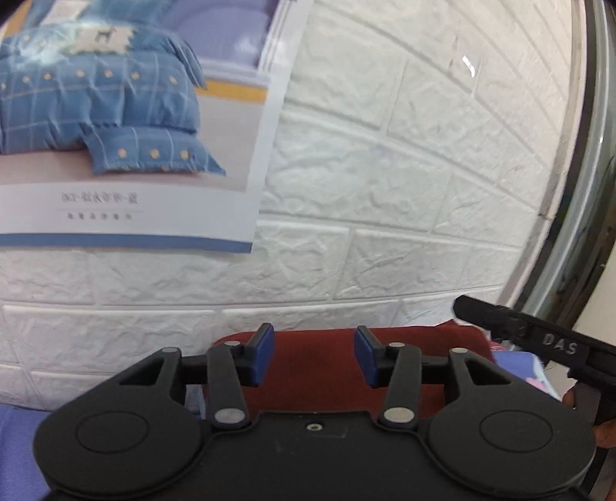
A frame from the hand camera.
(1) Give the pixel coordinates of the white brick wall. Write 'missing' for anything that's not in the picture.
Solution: (384,192)
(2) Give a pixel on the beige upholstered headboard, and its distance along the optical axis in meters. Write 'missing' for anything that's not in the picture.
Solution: missing
